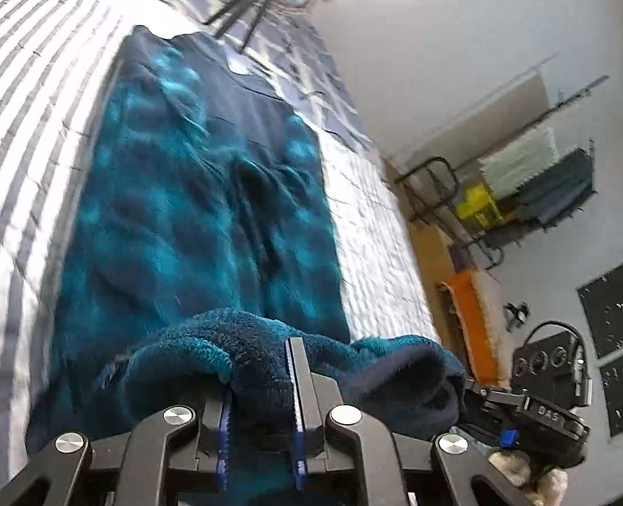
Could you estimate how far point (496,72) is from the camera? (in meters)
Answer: 1.8
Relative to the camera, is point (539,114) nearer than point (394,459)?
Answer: Nope.
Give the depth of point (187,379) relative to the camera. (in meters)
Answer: 0.1
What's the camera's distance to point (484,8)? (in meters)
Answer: 1.4
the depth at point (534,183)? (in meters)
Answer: 2.2
